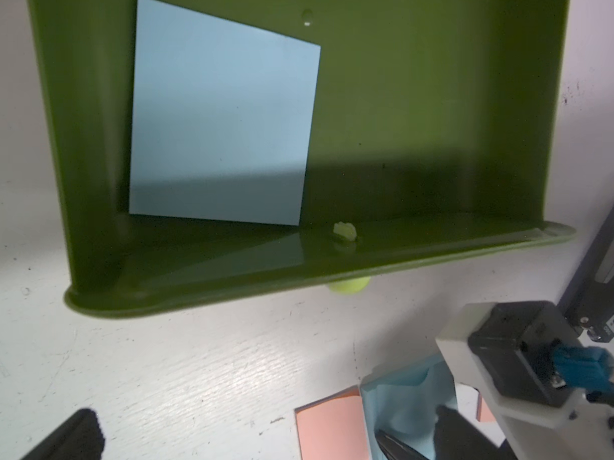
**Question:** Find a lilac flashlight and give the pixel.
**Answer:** I don't see the lilac flashlight anywhere in the frame.

**Question:** Any open drawer in view?
**Answer:** yes

**Question:** Depth to the point at [23, 277], please. Answer in a sentence.
**Answer:** In this image, the depth of the point at [23, 277] is roughly 170 mm.

